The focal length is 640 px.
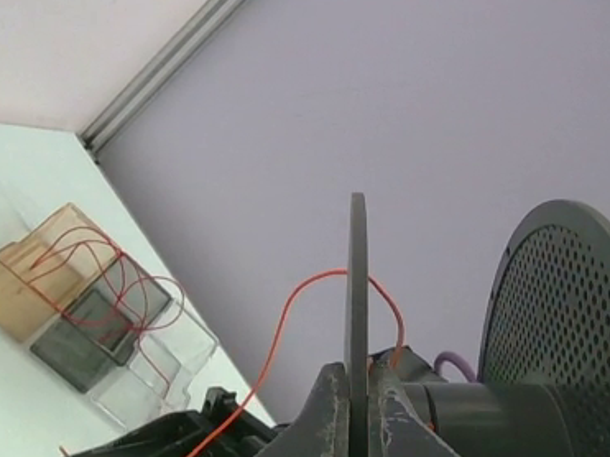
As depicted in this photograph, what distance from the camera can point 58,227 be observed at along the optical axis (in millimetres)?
777

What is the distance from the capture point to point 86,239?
0.797 m

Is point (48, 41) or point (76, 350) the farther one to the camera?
point (48, 41)

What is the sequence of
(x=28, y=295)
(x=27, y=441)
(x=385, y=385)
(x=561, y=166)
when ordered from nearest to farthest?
1. (x=385, y=385)
2. (x=27, y=441)
3. (x=28, y=295)
4. (x=561, y=166)

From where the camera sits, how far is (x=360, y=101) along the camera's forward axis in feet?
3.037

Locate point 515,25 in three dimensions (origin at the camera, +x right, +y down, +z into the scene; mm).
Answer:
(277, -265, 849)

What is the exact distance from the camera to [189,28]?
994mm

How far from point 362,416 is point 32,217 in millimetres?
789

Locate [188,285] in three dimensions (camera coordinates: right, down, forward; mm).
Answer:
(-182, 92, 1036)

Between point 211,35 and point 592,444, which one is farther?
point 211,35

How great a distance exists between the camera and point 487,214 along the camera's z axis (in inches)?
34.17

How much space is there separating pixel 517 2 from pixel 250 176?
0.442 m

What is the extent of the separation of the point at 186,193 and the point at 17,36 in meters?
0.319

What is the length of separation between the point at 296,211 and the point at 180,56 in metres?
0.288

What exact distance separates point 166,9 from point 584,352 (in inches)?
34.75

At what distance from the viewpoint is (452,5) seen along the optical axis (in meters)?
0.877

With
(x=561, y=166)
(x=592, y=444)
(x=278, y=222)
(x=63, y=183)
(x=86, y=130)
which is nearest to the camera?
(x=592, y=444)

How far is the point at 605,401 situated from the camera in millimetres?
145

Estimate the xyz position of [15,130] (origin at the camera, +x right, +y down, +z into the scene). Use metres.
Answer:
(-0.382, -0.127, 0.911)

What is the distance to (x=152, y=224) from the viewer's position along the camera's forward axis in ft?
3.471

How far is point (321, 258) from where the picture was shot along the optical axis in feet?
3.126

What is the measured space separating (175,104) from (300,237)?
286 mm

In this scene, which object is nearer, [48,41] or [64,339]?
[64,339]
